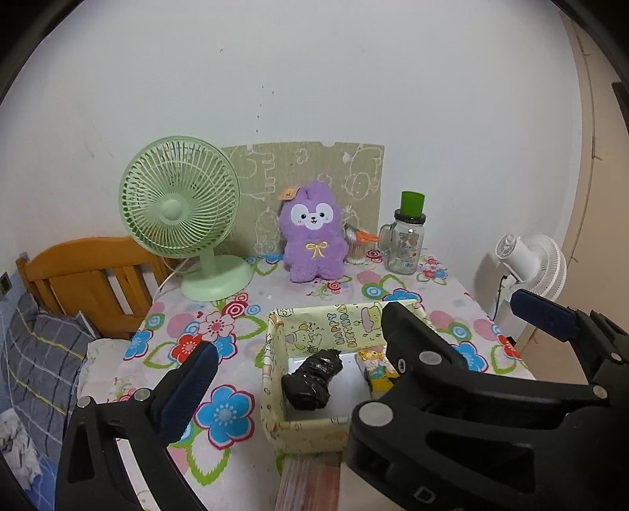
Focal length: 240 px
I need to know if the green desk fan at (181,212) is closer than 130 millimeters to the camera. No.
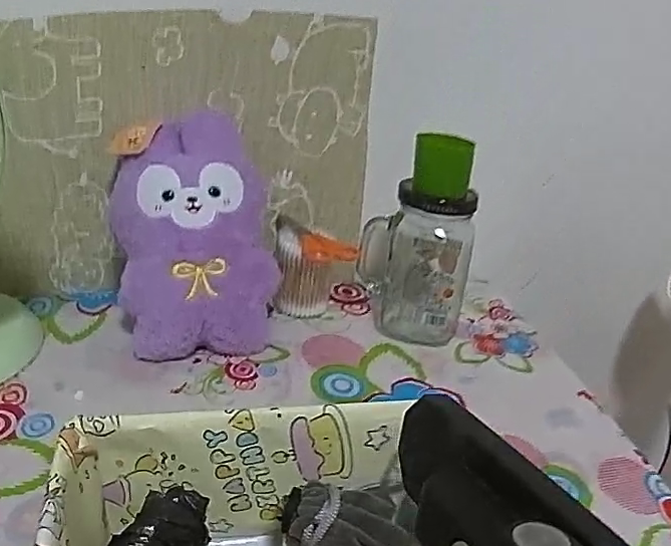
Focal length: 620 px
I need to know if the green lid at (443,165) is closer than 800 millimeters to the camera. Yes.
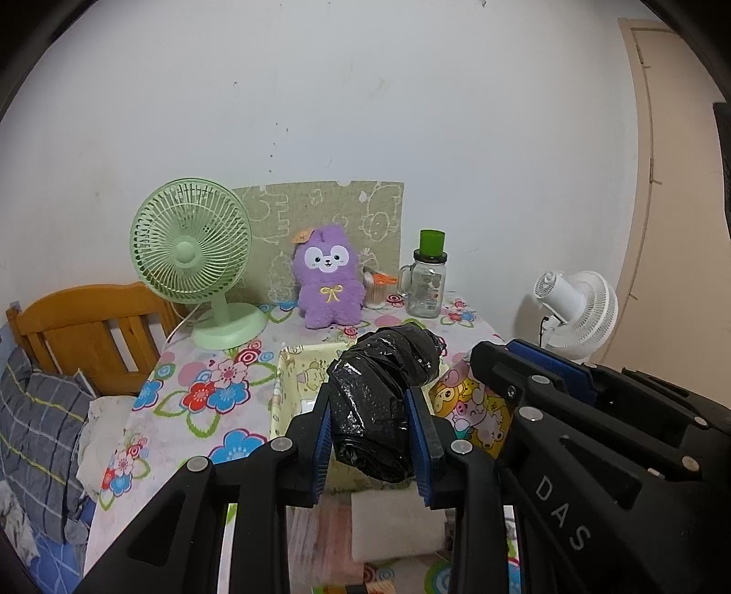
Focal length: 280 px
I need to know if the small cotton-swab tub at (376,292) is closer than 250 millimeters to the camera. No.
